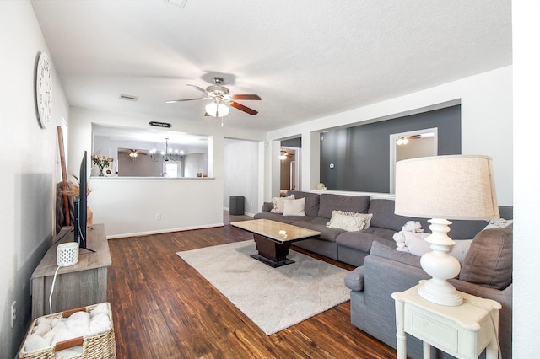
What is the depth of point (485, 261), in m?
1.348
